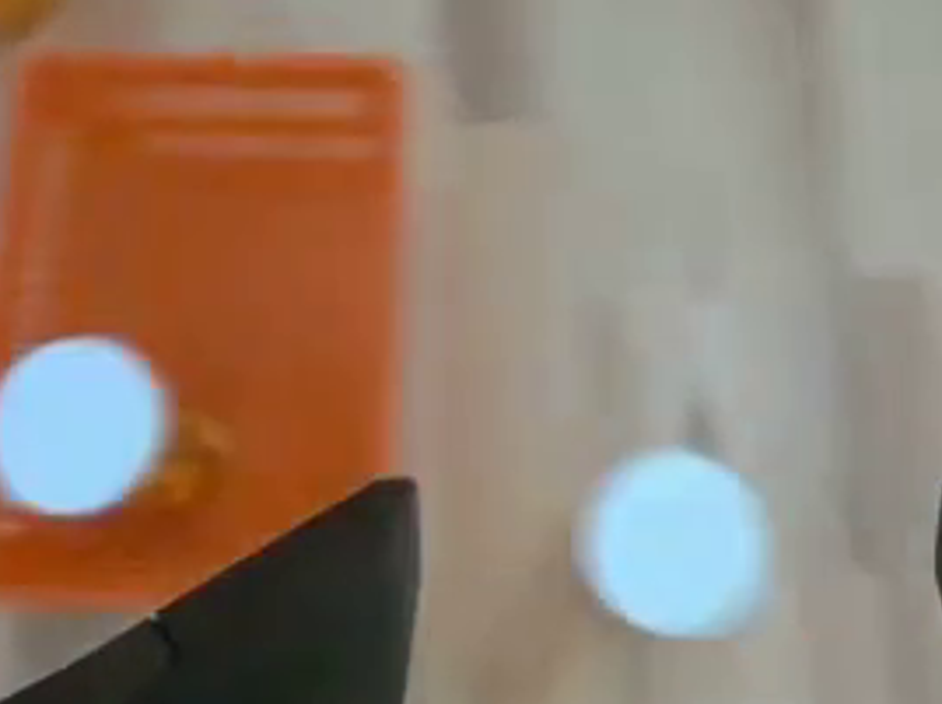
The white cap at column 677, row 544 would end up on which side, right or left, if the picture were turned through 180°? Format: JSON
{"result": "left"}

If the white cap at column 677, row 544 swapped spots with whatever lies at the centre of the frame, would the centre item head left or right? Format: JSON
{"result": "right"}

